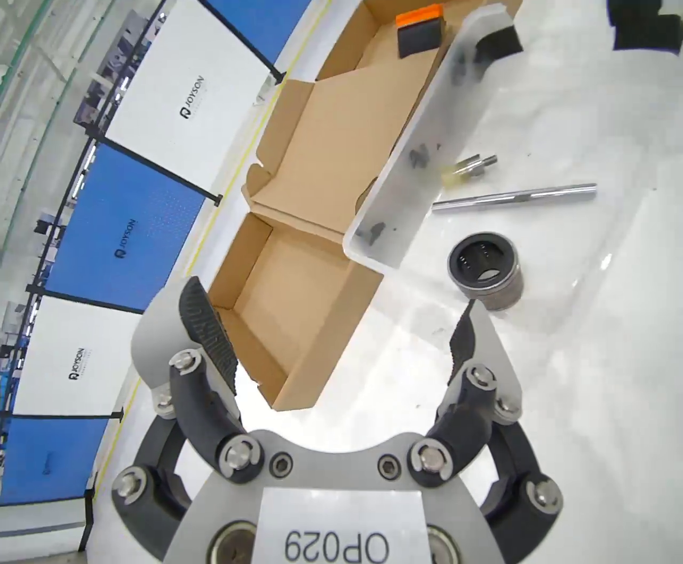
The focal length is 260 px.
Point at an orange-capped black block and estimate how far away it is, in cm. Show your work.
Pixel: (420, 28)
Edges: (397, 37), (444, 23)
Apparent size = sqrt((444 - 397)**2 + (37 - 23)**2) = 49 px
Actual size ~ 6.1 cm
Depth = focal length * actual size / apparent size = 260 * 6.1 / 49 = 32.4 cm
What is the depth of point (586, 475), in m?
0.170
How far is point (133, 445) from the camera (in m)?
2.282
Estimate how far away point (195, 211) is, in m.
2.488
